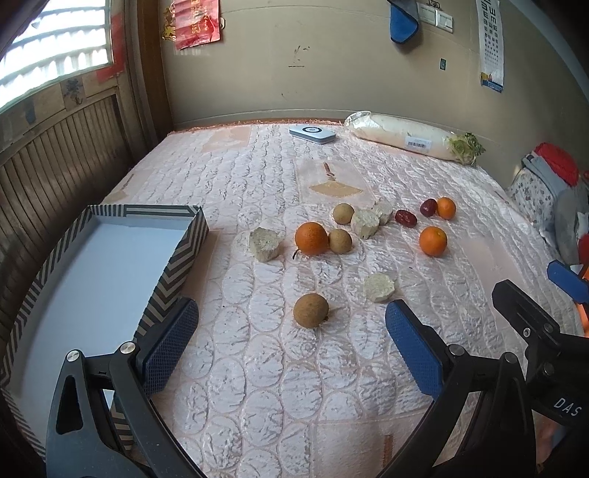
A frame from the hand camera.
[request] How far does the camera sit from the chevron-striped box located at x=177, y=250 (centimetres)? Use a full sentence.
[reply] In camera coordinates, the chevron-striped box located at x=177, y=250 has a depth of 18.0 cm.
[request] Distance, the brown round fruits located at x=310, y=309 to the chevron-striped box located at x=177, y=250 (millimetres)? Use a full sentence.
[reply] As the crow flies, the brown round fruits located at x=310, y=309 to the chevron-striped box located at x=177, y=250 is 123 mm.
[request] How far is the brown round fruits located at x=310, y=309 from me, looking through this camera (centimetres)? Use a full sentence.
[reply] The depth of the brown round fruits located at x=310, y=309 is 16.0 cm.
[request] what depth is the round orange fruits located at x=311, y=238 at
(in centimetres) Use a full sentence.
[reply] From the viewpoint of this photo, the round orange fruits located at x=311, y=238 is 20.9 cm away.
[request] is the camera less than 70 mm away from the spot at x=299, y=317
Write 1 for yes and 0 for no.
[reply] 0
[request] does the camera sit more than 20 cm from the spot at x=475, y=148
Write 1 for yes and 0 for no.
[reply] 1
